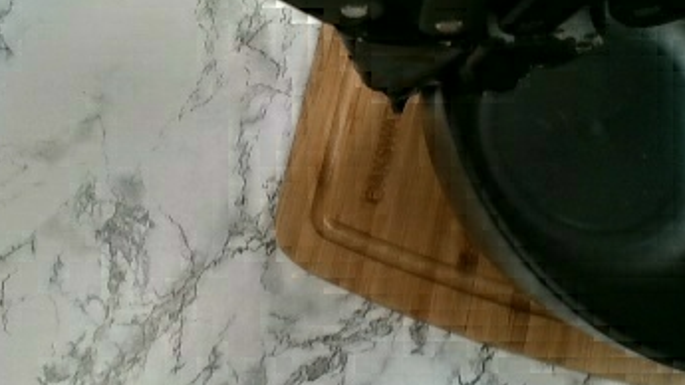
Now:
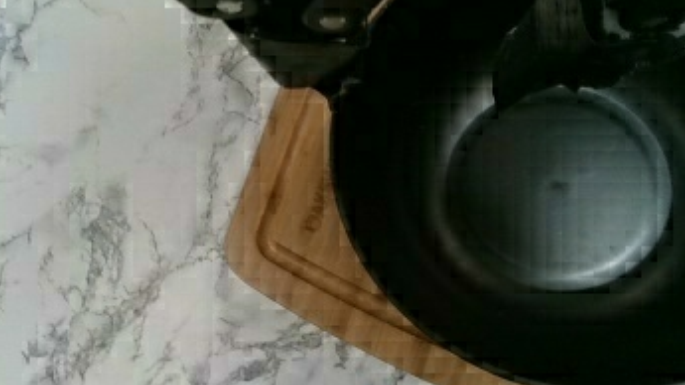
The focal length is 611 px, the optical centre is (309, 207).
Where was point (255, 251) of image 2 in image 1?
[310, 231]
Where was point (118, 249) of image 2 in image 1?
[141, 248]
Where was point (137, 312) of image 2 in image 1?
[173, 317]
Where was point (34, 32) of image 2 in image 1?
[15, 18]
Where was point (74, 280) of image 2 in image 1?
[93, 289]
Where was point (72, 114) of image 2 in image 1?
[69, 104]
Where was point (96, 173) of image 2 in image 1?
[105, 167]
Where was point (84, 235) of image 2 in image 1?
[99, 237]
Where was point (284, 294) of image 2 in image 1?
[350, 276]
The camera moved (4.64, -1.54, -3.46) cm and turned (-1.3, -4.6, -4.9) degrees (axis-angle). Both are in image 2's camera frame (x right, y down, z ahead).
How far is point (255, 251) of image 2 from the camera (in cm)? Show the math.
In image 1: (310, 231)
Lens distortion: small
With the camera's turn undone = (310, 231) rotated by (1.3, 4.6, 4.9) degrees = (358, 219)
Parallax in x = 358 − 255 = 103 px
Pixels from centre = 358 − 309 = 49 px
Depth = (focal length × move right − pixels from centre × move ahead) ÷ parallax = (611 × 4.64 − 49 × (-3.46)) ÷ 103 = (2835.04 − (-169.54)) ÷ 103 = 3004.58 ÷ 103 = 29.2 cm
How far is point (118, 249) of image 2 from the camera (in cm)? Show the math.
In image 1: (141, 248)
Lens distortion: small
With the camera's turn undone = (141, 248) rotated by (1.3, 4.6, 4.9) degrees = (191, 221)
Parallax in x = 191 − 118 = 73 px
Pixels from centre = 191 − 309 = -118 px
Depth = (focal length × move right − pixels from centre × move ahead) ÷ parallax = (611 × 4.64 − (-118) × (-3.46)) ÷ 73 = (2835.04 − 408.28) ÷ 73 = 2426.76 ÷ 73 = 33.2 cm
